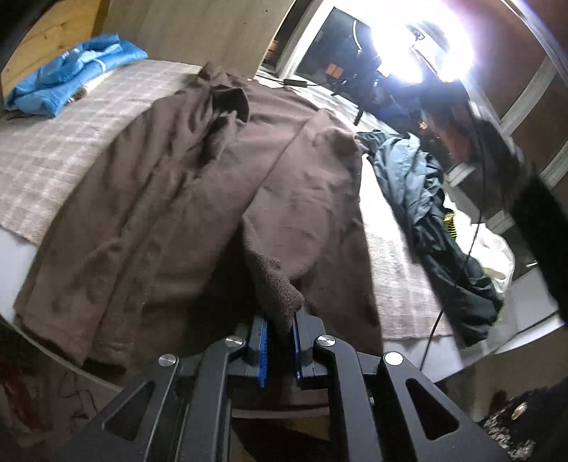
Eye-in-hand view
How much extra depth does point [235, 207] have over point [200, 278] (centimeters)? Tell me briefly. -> Measured from the camera, point [235, 207] sits behind point [200, 278] by 4.2 centimetres.
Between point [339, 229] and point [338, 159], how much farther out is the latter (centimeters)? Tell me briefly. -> Seen from the camera, point [338, 159] lies further off than point [339, 229] by about 6.4 centimetres.
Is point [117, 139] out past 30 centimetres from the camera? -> No.
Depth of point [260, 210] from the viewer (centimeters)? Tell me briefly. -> Point [260, 210] appears at a camera distance of 18.3 centimetres.
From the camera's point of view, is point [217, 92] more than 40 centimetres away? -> No.
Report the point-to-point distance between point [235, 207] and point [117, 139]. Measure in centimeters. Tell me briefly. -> Between point [235, 207] and point [117, 139], the distance is 14.4 centimetres.
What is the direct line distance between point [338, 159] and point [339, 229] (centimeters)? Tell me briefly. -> A string stretched from point [338, 159] to point [339, 229] would measure 11.9 centimetres.
